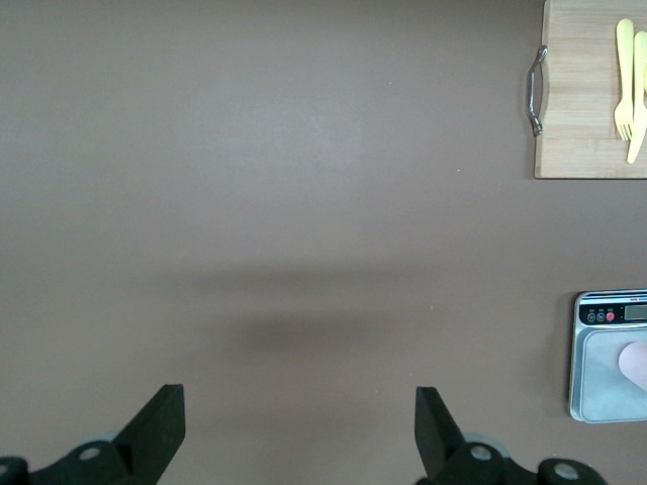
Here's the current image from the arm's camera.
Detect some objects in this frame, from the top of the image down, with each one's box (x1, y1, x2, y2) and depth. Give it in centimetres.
1. wooden tray: [535, 0, 647, 179], 54.6 cm
2. yellow fork: [614, 18, 634, 141], 54.0 cm
3. silver digital kitchen scale: [569, 289, 647, 423], 57.6 cm

